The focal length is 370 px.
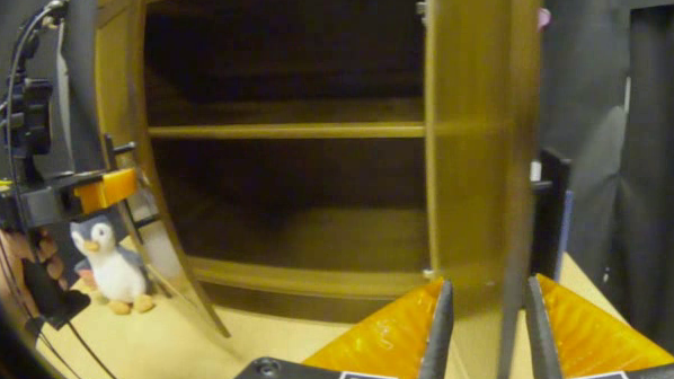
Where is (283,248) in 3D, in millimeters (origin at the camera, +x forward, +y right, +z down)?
(707, -109, 128)

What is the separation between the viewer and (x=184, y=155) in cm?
78.2

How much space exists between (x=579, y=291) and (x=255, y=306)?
639 millimetres

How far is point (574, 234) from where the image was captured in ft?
3.874

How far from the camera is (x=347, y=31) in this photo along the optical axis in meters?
0.644

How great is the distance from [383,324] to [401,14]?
2.116ft

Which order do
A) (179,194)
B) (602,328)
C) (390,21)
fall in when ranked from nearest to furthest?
1. (602,328)
2. (390,21)
3. (179,194)

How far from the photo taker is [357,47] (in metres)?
0.653

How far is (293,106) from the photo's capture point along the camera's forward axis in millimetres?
606

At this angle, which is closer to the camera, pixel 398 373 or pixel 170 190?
pixel 398 373

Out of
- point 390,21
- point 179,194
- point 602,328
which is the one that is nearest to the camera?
point 602,328

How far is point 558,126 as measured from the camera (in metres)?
1.038

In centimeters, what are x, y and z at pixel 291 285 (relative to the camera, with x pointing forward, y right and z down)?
(60.3, -8.7, 18.0)

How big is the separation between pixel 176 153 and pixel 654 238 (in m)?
1.319

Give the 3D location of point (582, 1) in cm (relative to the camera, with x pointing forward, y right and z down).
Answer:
(84.0, 73.4, -68.7)

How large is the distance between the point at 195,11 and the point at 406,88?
0.465 meters

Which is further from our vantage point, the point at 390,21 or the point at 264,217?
the point at 264,217

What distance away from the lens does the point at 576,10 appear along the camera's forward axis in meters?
0.859

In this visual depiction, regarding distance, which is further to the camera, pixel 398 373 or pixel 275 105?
pixel 275 105

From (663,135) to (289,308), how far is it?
1.075 metres

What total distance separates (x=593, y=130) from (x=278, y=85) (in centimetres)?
101.6

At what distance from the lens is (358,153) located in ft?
2.568

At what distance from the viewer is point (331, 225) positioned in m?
0.780
